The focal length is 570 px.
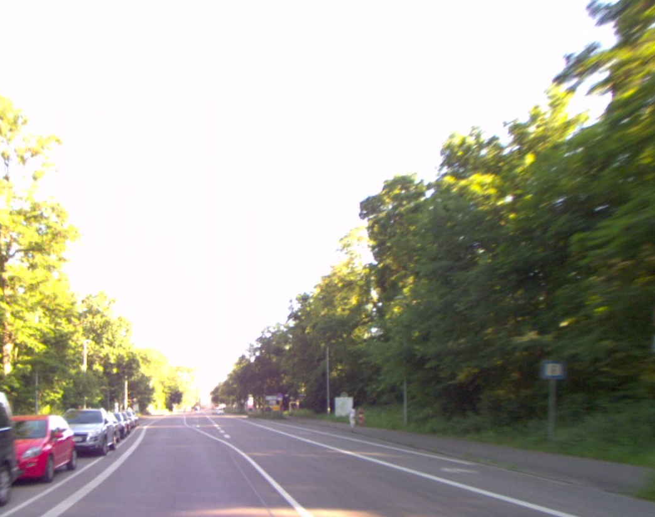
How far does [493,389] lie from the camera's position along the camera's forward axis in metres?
31.7

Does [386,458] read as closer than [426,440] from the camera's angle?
Yes

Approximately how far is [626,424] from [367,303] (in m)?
39.8

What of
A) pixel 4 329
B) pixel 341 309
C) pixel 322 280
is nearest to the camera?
pixel 4 329

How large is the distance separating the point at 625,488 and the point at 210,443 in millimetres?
15294

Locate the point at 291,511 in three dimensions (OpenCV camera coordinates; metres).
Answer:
(-0.52, 3.88, 8.47)

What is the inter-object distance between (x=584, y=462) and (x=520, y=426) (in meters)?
7.99

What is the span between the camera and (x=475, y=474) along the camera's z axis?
1514cm

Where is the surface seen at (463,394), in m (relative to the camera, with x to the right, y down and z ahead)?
(7.18, 7.48, 33.05)

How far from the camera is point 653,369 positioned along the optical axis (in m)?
20.0

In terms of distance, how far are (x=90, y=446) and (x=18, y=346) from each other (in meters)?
22.2

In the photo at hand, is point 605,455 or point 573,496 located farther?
point 605,455

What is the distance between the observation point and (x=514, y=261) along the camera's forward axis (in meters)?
23.0

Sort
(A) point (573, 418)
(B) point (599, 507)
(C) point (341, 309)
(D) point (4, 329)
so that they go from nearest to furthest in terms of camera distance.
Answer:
(B) point (599, 507) → (A) point (573, 418) → (D) point (4, 329) → (C) point (341, 309)

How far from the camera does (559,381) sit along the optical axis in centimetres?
2164

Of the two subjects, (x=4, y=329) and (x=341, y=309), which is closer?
(x=4, y=329)

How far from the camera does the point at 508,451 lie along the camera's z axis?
21658 mm

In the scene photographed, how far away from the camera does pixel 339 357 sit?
67580 mm

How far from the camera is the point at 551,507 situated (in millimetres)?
10233

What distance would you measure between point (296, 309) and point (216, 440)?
178ft

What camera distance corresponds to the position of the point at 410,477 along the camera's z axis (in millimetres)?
13658

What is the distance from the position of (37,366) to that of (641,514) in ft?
98.6

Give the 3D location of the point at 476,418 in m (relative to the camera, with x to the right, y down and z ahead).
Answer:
(7.21, 8.03, 30.02)
